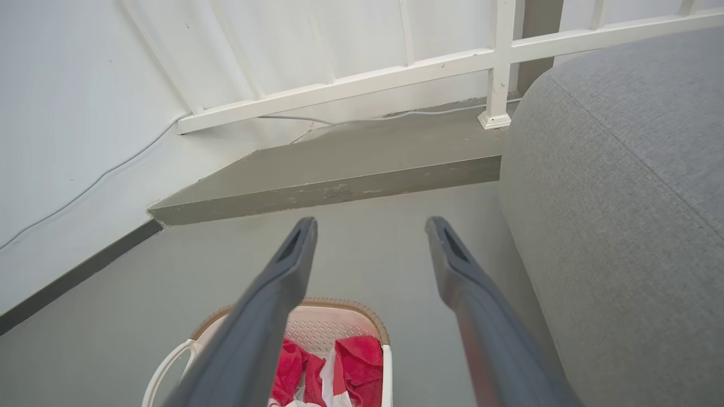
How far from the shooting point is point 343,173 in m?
0.691

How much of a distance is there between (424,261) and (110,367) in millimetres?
663

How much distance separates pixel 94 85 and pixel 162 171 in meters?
0.253

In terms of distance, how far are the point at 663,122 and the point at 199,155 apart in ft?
3.143

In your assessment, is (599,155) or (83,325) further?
(83,325)

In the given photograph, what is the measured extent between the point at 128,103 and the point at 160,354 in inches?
23.52

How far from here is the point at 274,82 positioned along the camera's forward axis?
0.891 meters

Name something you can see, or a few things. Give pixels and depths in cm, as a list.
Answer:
- laundry basket (334, 325): 39.2 cm

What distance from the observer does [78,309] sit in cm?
66.5

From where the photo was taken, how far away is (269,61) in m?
0.849

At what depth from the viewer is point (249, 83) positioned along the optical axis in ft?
2.207

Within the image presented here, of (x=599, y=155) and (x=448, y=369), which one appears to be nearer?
(x=599, y=155)

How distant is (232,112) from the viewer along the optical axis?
72.2cm

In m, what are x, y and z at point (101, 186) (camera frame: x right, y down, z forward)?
(-0.679, -0.045, 0.699)

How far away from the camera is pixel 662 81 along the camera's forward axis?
215 millimetres

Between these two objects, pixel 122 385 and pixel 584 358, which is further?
pixel 122 385

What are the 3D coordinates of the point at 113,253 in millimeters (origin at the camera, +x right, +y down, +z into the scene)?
(-716, 145, 775)

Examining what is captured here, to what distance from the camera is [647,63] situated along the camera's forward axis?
240mm
